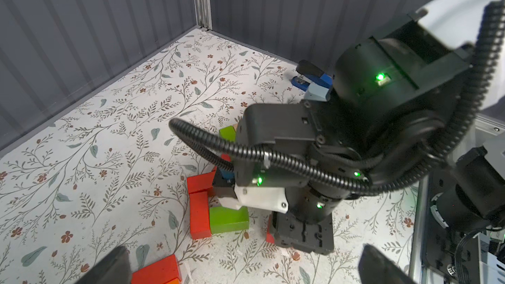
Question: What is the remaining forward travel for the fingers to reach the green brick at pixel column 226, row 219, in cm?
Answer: 19.6 cm

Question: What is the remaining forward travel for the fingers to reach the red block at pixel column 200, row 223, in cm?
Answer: 19.0 cm

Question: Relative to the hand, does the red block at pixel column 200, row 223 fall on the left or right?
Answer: left

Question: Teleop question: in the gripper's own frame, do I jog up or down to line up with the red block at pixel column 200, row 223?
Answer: down

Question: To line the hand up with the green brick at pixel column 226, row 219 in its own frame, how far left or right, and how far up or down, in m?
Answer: left 0.026 m; down 0.195 m

